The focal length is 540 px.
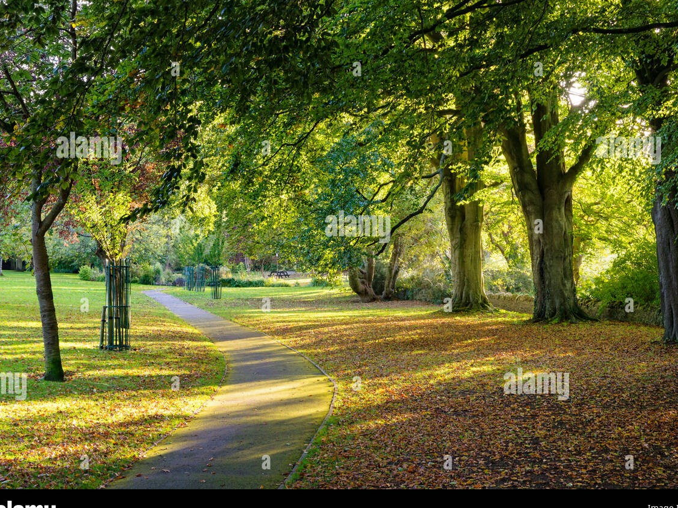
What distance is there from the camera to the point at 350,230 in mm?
15342

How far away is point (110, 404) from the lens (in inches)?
350

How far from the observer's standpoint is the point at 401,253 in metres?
32.9

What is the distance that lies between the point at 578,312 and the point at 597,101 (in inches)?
313

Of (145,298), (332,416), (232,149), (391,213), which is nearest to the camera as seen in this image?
(332,416)

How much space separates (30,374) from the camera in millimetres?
10439

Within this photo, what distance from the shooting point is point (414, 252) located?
103ft

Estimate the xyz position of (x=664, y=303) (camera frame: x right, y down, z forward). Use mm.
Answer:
(8050, 1219, 13139)

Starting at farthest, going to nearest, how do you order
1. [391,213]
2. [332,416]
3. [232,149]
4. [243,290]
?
[243,290] → [391,213] → [232,149] → [332,416]

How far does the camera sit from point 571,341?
47.3ft

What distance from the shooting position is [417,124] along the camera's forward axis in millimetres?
11352

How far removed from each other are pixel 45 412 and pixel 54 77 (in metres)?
5.12

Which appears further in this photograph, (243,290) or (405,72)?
(243,290)

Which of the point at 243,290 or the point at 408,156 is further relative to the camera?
the point at 243,290

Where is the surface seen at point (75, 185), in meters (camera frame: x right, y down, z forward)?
(-5.30, -1.38, 11.15)

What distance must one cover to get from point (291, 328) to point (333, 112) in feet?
40.8

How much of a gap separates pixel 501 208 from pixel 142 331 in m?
17.1

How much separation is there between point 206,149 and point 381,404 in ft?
37.5

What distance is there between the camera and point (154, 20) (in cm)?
597

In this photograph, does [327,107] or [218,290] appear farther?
[218,290]

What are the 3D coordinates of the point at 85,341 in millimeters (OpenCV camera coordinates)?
(-6976, 2424, 15194)

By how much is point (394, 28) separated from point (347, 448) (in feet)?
20.8

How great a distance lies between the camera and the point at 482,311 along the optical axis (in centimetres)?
2244
